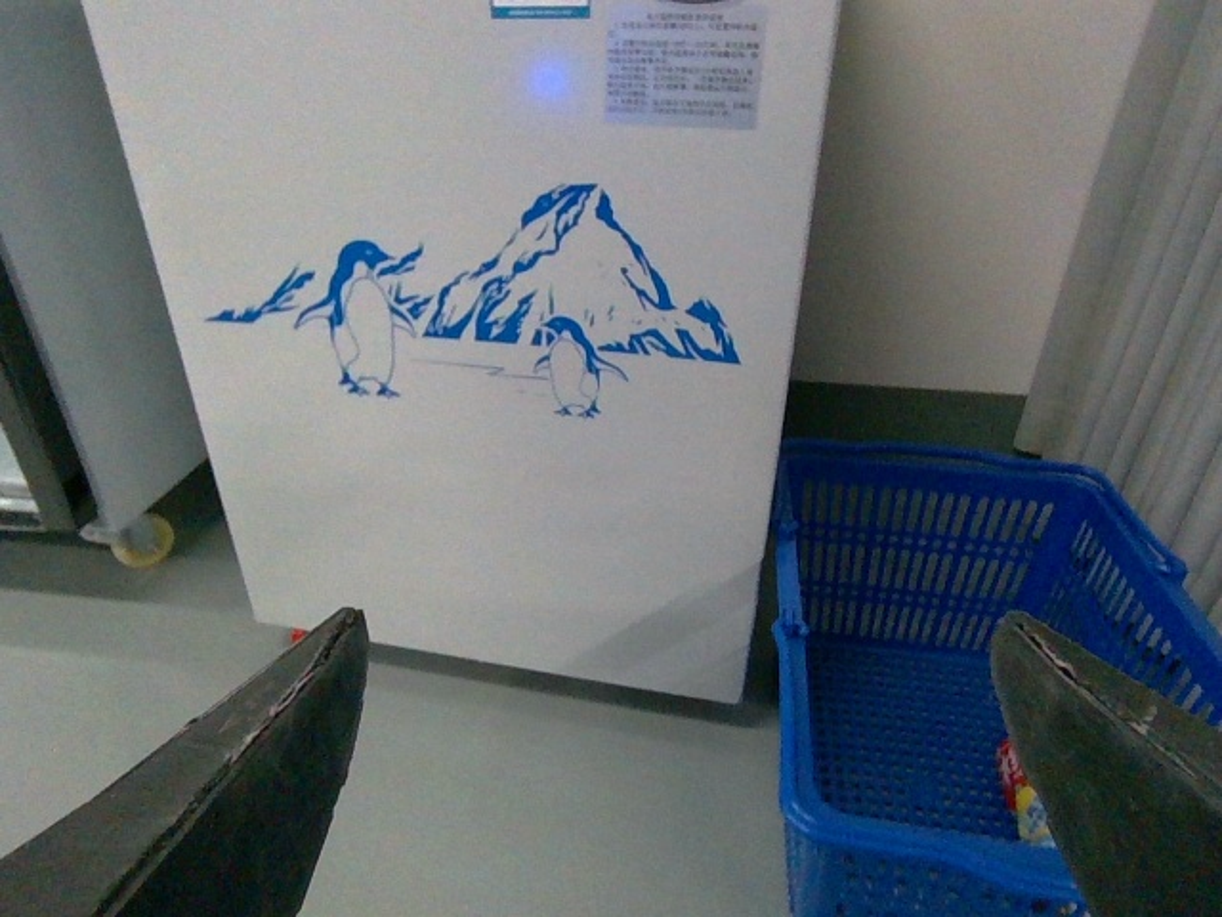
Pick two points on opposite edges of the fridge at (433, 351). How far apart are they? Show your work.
Actual span: about 50.1 cm
Edge pixels: (182, 351), (789, 351)
Apparent span = 789 - 182 = 607 px
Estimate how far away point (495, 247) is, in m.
0.54
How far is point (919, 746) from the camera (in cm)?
73.2
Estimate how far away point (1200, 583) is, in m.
0.69
